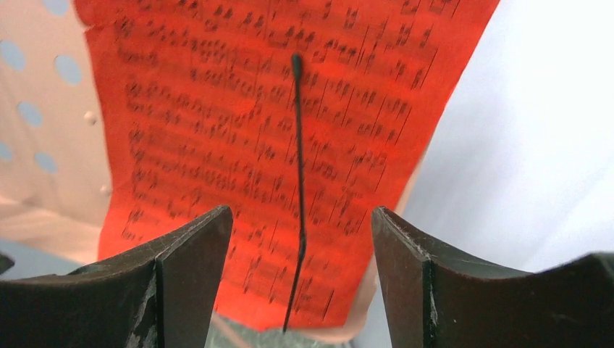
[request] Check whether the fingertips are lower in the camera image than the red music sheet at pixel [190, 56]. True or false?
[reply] True.
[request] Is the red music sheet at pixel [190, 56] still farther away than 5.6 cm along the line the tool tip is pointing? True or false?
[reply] True.
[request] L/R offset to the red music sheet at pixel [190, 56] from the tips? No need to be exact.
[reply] Left: 7 cm.
